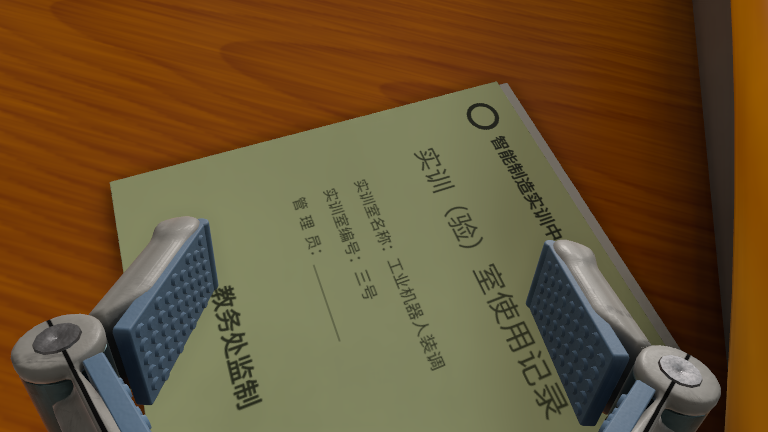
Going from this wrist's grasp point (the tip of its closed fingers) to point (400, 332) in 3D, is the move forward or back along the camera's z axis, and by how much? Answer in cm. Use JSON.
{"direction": "forward", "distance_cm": 5.0}

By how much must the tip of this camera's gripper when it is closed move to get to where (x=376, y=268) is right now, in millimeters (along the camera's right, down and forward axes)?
(-1, 9, 61)

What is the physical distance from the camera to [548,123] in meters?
0.25

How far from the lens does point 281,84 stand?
247 mm

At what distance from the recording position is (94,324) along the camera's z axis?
0.09m

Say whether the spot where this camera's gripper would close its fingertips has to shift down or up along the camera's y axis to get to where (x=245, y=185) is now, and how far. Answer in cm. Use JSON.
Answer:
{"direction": "up", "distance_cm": 2.8}

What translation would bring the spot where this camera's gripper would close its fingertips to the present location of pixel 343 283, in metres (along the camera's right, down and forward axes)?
(-0.015, 0.015, 0.057)

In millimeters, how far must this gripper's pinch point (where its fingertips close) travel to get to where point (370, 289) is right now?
60

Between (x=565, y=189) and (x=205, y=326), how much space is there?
178 mm

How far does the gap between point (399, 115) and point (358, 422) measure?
0.487 ft

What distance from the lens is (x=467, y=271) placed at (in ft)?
0.66

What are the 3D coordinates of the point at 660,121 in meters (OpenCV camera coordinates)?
(0.158, -0.054, 0.256)

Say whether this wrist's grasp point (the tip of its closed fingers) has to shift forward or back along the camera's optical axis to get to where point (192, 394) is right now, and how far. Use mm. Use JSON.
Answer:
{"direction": "forward", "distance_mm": 33}

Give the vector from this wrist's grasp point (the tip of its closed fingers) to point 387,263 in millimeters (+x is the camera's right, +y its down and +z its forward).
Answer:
(4, 7, 63)

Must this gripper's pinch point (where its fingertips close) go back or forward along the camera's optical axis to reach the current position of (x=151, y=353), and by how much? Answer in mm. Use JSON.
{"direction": "back", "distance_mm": 37}

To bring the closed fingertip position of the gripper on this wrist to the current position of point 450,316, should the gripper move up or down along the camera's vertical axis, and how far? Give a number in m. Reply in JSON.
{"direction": "down", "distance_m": 0.029}

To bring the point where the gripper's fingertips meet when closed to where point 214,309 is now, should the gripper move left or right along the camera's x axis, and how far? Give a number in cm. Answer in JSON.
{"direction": "left", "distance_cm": 6.7}

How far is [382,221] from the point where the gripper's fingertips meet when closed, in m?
0.07

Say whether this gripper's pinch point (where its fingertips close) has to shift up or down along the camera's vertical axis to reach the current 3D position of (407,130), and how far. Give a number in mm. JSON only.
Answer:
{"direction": "up", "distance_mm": 58}

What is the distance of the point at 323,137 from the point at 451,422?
5.61 inches
